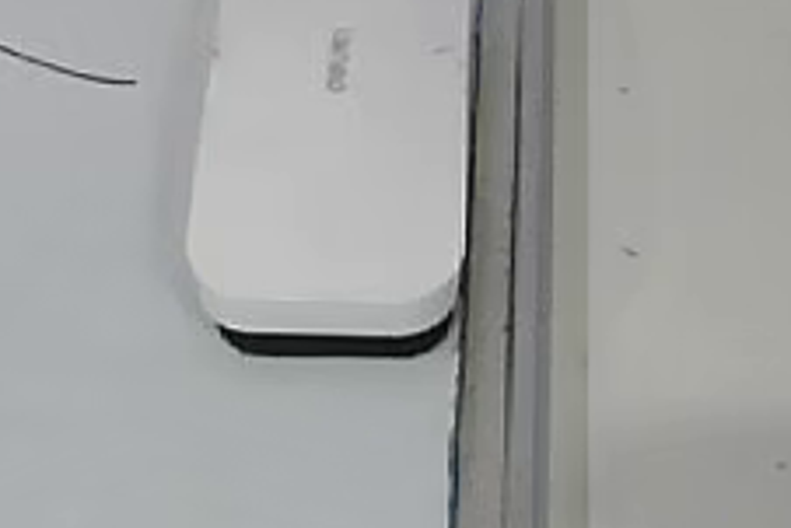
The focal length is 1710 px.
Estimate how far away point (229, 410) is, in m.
0.39
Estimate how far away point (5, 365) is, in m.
0.40
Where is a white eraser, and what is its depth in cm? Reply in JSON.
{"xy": [334, 141], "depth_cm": 39.6}
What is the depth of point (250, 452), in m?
0.38
